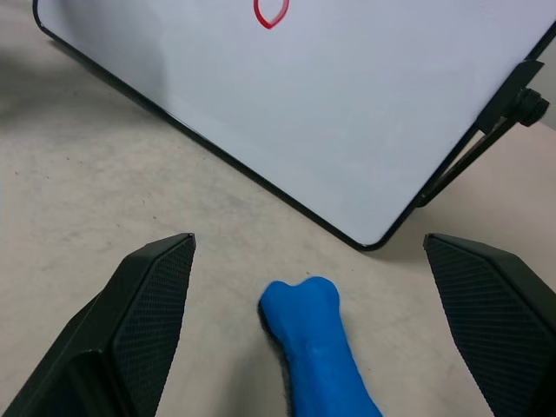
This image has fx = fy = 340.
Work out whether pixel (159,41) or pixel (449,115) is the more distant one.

pixel (159,41)

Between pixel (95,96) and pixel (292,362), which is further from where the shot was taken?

pixel (95,96)

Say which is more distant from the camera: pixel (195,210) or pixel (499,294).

pixel (195,210)

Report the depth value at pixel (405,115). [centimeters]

18.7

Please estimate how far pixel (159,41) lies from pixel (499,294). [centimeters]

24.9

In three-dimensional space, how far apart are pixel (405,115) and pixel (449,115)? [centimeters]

2.2

